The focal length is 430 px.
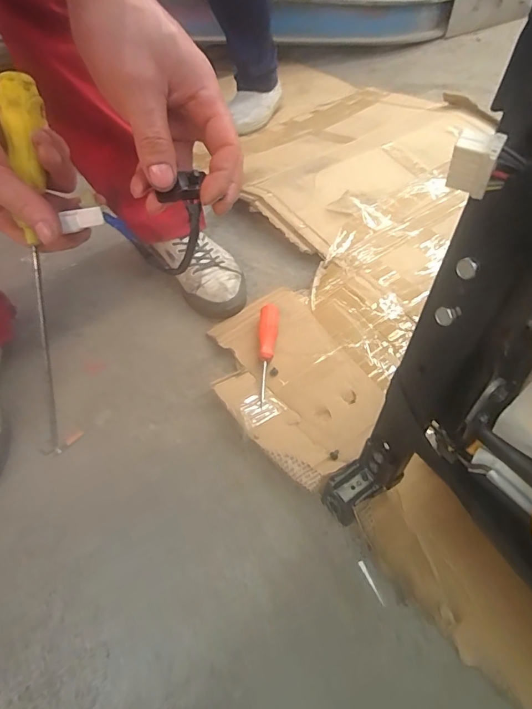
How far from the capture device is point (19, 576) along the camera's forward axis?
1.509ft

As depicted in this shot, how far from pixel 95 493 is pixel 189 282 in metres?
0.346

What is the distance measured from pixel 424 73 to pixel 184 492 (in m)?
1.650

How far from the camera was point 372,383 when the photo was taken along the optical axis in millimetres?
599

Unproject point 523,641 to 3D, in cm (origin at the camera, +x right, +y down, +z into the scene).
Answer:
(24.3, 27.1, 40.3)

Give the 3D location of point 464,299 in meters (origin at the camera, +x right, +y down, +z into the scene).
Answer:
(0.138, -0.038, 0.297)

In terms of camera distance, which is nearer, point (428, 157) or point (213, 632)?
point (213, 632)

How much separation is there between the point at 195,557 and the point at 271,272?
49.1 centimetres

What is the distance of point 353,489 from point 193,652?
22.6 centimetres

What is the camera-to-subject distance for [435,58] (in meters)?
1.542

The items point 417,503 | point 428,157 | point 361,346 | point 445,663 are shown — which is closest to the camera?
point 445,663

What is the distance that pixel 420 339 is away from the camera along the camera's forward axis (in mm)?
339

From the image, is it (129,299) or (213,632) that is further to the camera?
(129,299)

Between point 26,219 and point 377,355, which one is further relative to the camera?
point 377,355

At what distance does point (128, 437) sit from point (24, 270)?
47.0cm

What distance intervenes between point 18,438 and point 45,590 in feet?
0.648

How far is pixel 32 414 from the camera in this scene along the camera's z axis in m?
0.586

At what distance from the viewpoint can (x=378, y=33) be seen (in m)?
1.533

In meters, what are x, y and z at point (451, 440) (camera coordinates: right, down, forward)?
(0.187, 0.087, 0.431)

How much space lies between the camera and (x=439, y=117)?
1088mm

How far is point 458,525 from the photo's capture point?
47.6 cm

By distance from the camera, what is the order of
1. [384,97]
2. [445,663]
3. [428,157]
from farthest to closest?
[384,97]
[428,157]
[445,663]

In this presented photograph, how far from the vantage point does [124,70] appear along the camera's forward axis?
0.878 ft
